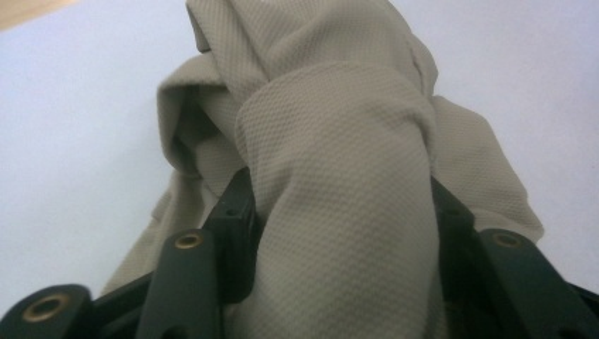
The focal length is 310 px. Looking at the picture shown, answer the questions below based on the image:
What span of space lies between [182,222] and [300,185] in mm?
60

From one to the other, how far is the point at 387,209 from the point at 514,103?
142mm

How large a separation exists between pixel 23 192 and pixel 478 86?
0.23 m

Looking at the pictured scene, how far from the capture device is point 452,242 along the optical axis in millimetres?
73

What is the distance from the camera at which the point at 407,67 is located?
0.09m

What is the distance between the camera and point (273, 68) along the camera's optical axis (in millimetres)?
77

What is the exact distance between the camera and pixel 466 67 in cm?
17.5

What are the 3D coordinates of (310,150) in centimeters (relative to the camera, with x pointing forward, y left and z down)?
(7.1, -0.3, -0.4)

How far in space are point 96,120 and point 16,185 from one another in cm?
4.4

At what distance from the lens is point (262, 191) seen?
3.11 inches

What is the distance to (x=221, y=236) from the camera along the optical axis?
0.07 m

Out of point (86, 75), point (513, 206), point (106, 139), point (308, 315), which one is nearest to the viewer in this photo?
point (308, 315)

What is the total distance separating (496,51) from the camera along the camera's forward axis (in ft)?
0.60

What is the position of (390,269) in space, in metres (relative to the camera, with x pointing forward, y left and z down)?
(0.065, -0.020, 0.021)

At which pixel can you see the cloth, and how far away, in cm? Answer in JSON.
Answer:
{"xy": [339, 198], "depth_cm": 6.7}

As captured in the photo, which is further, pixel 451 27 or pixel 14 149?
pixel 451 27

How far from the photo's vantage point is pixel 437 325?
0.220 feet

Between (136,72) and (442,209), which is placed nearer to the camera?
(442,209)
